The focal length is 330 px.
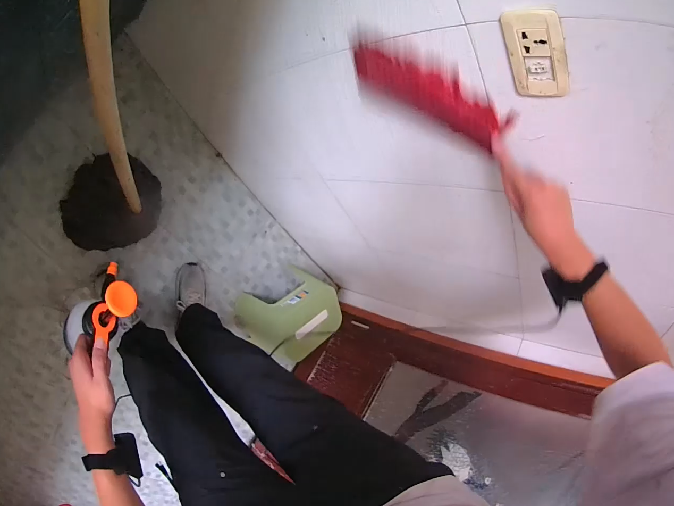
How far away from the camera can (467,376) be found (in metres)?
0.995

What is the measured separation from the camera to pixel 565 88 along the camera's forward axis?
28.4cm

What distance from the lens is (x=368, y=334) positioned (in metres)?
1.287

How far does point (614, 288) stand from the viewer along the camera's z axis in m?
0.304

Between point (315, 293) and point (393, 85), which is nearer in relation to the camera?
point (393, 85)

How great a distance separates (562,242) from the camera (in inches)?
13.78

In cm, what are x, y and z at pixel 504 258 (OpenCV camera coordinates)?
(36.9, 1.5, 65.6)

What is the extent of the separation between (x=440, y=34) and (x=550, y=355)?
0.979m

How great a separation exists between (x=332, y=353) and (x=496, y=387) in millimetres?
688

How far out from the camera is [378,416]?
1.063 meters

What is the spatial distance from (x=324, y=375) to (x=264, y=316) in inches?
17.25

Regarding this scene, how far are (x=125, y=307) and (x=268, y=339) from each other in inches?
31.68

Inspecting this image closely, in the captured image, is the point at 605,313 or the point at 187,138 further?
the point at 187,138

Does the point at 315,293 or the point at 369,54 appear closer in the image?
the point at 369,54

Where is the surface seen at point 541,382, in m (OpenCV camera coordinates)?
(0.617, 0.412, 0.810)

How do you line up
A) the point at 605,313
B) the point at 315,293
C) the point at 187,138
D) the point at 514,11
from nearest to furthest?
the point at 514,11, the point at 605,313, the point at 187,138, the point at 315,293

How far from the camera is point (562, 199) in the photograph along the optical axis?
1.159 feet

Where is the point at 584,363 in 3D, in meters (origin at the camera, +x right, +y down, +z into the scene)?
(0.738, 0.351, 0.742)

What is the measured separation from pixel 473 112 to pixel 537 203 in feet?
0.510

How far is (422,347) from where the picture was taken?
110.0 centimetres

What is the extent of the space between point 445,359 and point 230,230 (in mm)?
847

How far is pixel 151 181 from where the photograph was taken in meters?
0.750

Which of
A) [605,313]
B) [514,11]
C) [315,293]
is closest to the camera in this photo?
[514,11]
